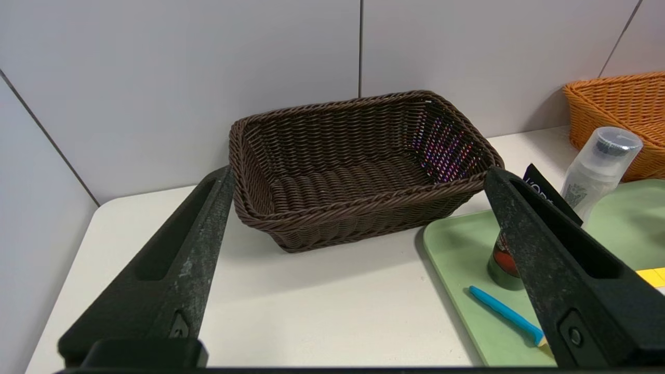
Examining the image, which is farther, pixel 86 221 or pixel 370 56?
pixel 86 221

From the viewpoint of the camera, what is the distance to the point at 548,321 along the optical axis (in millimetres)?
84

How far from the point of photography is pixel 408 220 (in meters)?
0.404

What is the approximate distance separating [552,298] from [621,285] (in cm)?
1.6

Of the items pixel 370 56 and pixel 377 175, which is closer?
pixel 370 56

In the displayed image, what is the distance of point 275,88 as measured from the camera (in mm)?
436

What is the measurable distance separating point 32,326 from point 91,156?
21.0 cm

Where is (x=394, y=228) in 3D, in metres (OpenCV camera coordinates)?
(0.080, 0.055, 0.417)

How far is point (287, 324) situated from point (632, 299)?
0.321 meters

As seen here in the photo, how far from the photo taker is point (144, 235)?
0.444m

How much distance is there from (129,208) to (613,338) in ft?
1.781

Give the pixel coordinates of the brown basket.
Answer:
(359, 223)

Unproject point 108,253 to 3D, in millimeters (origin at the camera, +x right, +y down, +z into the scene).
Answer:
(-282, 88, 424)

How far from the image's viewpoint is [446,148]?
1.485 ft

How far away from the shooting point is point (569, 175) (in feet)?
1.134

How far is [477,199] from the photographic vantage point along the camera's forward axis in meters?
0.466

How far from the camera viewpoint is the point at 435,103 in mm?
467
